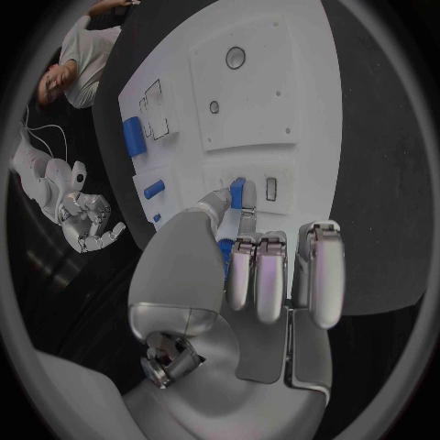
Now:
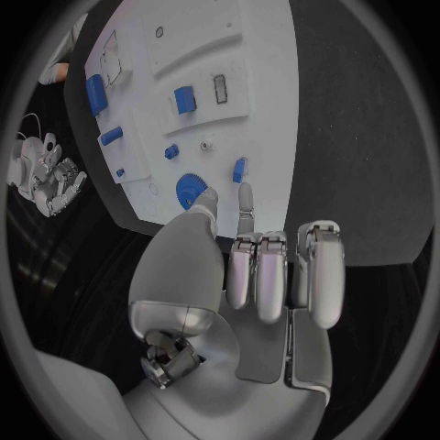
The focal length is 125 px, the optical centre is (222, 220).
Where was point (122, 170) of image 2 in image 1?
[159, 215]
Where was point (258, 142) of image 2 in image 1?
[294, 232]
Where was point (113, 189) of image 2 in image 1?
[142, 221]
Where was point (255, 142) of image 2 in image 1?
[291, 231]
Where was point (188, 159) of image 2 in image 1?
[230, 229]
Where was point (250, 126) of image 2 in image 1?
[290, 219]
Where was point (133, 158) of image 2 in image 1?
[173, 212]
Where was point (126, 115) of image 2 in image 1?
[169, 174]
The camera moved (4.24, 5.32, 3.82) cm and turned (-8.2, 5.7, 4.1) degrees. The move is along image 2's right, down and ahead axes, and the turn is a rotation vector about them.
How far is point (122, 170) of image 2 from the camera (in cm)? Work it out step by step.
Same point in image 1: (159, 215)
Lens distortion: too large to triangulate
Depth ~ 20.6 cm
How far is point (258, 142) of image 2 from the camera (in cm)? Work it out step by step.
Same point in image 1: (294, 232)
Lens distortion: too large to triangulate
Depth ~ 12.7 cm
